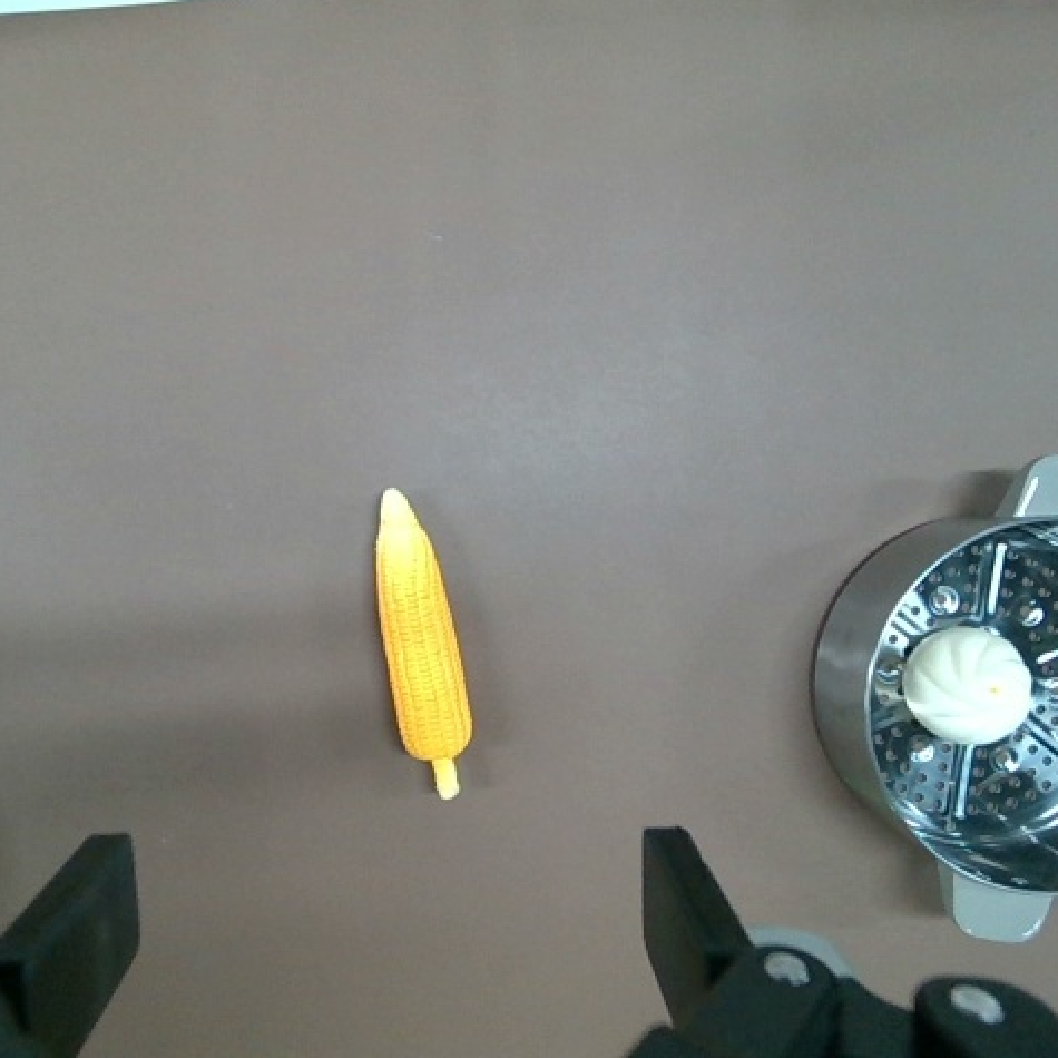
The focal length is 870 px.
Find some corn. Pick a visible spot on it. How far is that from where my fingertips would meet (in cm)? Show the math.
Where the fingertips would meet: pixel (392, 840), depth ≈ 16.4 cm
Corn: pixel (415, 622), depth ≈ 55.2 cm
Forward = object depth − fingertip depth = 55.2 − 16.4 = 38.8 cm
Right of the fingertips ≈ -1.1 cm
Down from the fingertips ≈ 0.1 cm
Distance = √(forward² + right² + down²) = √(38.8² + (-1.1)² + 0.1²) = 38.8 cm
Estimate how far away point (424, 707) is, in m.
0.55
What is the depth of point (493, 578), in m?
0.60
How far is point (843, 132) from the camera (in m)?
0.59
